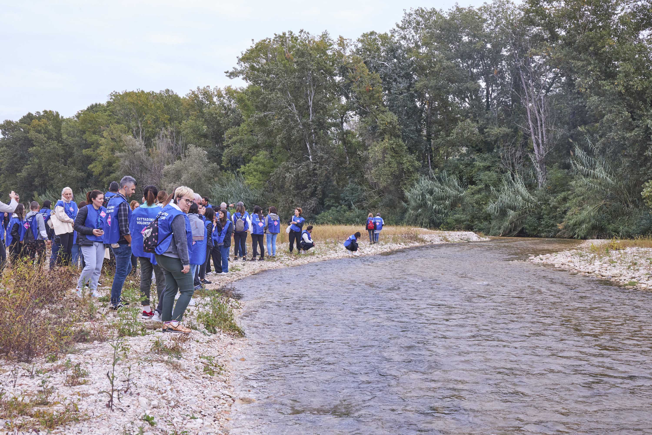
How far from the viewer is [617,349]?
7043mm

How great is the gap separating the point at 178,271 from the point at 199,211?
426cm

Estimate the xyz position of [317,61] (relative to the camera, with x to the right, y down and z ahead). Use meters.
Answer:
(-0.85, -15.87, 48.12)

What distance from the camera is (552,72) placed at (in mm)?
39938

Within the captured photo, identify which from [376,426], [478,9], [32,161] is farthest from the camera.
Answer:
[32,161]

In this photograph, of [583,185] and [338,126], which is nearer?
[583,185]

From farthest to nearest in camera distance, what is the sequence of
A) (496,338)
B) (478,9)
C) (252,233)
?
(478,9)
(252,233)
(496,338)

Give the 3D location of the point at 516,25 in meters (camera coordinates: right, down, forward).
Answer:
(15.90, -15.99, 39.47)

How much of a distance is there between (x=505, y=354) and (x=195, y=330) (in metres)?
4.76

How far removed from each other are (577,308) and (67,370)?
369 inches

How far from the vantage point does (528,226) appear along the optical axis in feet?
114

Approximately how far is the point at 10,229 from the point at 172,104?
64.8 meters

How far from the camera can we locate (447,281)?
46.5 feet

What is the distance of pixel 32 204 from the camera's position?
41.9 feet

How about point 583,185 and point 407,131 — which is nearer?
point 583,185

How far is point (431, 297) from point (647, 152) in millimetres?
19458

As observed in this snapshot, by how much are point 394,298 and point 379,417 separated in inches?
263

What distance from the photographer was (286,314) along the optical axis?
32.8 ft

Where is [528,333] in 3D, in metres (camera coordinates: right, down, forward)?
(3.43, 1.96, 8.02)

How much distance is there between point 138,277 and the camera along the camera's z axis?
36.1ft

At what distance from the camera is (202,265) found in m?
12.7

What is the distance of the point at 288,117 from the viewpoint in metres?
46.8
